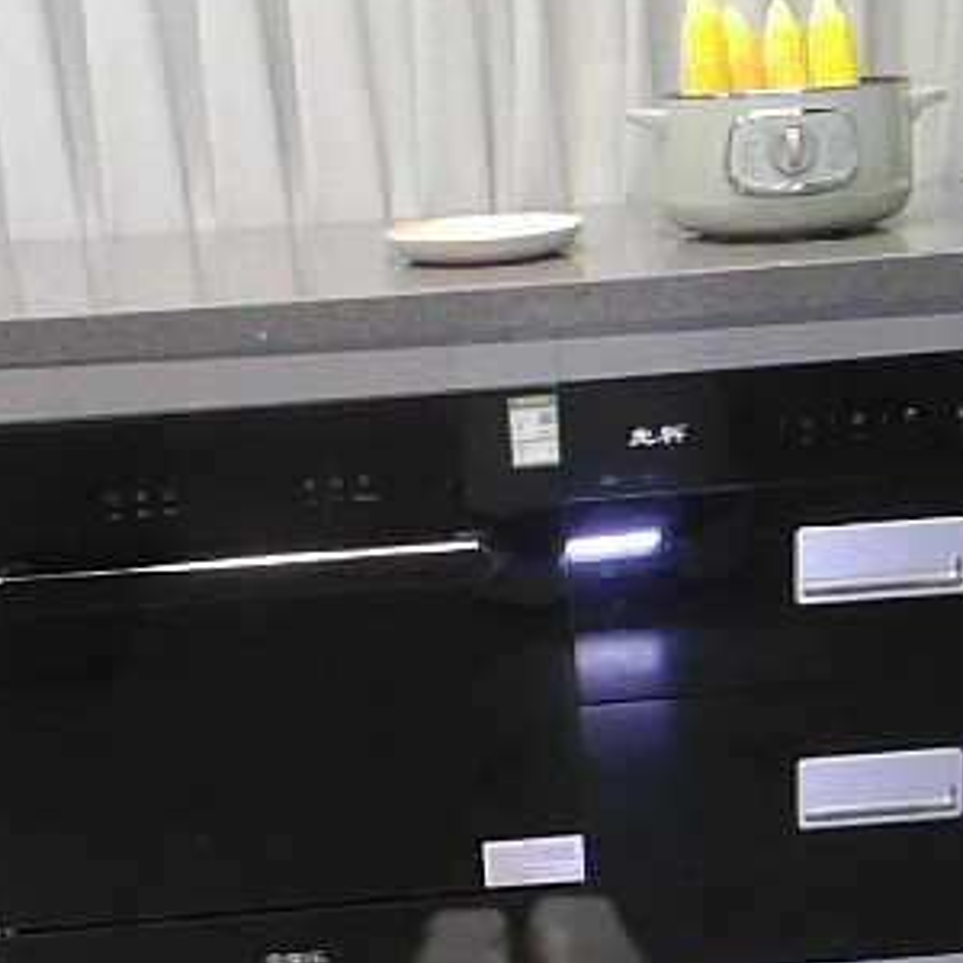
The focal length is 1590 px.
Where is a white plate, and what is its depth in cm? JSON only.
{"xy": [479, 232], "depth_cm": 160.8}
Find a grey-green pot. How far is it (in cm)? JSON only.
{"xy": [791, 171], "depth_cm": 143.9}
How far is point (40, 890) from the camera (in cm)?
153.8
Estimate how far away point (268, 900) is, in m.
1.559
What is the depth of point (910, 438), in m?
1.452
